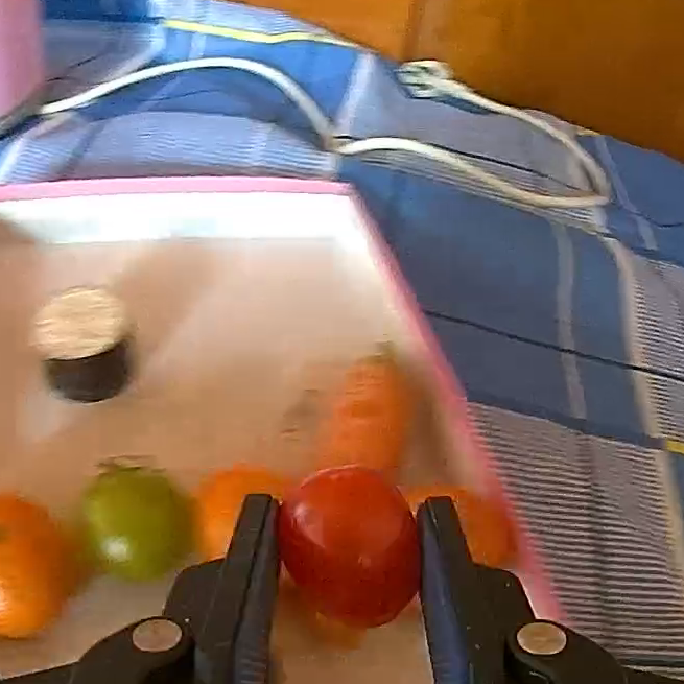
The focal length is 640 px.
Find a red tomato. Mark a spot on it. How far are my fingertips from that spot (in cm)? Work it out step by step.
Where the fingertips would meet: pixel (342, 511), depth ≈ 13.1 cm
Red tomato: pixel (347, 523), depth ≈ 10.7 cm
Ahead = object depth − fingertip depth = 10.7 − 13.1 = -2.4 cm
Right of the fingertips ≈ 0.1 cm
Down from the fingertips ≈ -0.4 cm
Straight-line distance = √(ahead² + right² + down²) = √((-2.4)² + 0.1² + (-0.4)²) = 2.4 cm
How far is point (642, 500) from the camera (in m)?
0.236
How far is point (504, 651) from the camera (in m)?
0.076
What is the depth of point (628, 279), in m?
0.331
